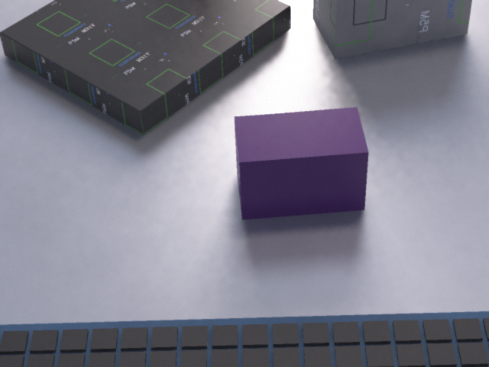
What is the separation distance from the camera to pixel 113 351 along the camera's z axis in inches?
25.17

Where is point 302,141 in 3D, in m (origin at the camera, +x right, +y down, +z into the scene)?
(0.041, -0.029, 0.713)

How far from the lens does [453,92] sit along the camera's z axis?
2.744ft

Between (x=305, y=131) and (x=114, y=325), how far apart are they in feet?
0.625

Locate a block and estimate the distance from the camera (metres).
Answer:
[301,163], 0.705 metres

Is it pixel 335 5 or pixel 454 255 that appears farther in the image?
pixel 335 5

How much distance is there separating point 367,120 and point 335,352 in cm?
24.4

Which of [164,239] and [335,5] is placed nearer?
[164,239]

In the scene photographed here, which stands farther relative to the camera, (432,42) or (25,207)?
(432,42)

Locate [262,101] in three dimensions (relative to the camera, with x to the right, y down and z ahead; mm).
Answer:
(15, -67, 836)

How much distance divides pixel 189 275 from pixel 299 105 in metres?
0.199

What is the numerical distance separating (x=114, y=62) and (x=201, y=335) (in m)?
0.288

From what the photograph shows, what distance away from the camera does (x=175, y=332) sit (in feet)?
2.116

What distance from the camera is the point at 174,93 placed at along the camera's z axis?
0.816 metres

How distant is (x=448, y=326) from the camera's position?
641 millimetres

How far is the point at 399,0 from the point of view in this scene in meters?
0.849

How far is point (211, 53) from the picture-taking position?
2.768ft

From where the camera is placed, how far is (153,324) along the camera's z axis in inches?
25.74
